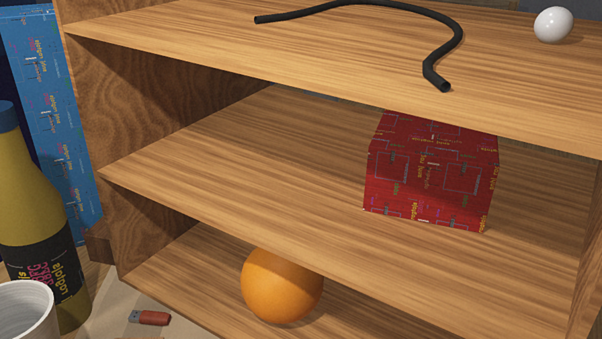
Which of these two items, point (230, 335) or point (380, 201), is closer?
point (380, 201)

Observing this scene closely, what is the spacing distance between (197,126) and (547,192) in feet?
1.229

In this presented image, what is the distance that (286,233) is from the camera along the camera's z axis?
0.381 meters

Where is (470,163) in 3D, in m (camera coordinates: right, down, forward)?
(0.128, -0.005, 0.358)

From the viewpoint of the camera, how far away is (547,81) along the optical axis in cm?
28.9

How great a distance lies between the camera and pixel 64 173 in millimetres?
536

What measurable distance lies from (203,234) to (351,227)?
10.70 inches

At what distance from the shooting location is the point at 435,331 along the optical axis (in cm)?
47.2

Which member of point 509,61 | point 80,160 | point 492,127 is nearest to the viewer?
point 492,127

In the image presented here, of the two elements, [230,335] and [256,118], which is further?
[256,118]

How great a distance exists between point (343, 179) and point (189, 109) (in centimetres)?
21.0

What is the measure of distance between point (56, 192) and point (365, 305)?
323mm

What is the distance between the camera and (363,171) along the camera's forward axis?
469mm

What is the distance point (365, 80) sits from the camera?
0.285 metres

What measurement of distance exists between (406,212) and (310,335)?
165 millimetres

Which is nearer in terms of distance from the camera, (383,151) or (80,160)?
(383,151)

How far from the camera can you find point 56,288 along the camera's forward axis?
0.443 m

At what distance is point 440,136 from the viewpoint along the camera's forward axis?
0.395 m

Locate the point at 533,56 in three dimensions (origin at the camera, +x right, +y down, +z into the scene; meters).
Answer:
(0.164, -0.079, 0.333)

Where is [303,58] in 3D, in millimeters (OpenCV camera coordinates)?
(2, -76, 322)

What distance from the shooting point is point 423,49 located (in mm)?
345

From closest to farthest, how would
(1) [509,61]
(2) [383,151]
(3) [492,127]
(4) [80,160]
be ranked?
(3) [492,127], (1) [509,61], (2) [383,151], (4) [80,160]

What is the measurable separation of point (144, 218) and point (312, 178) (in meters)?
0.211
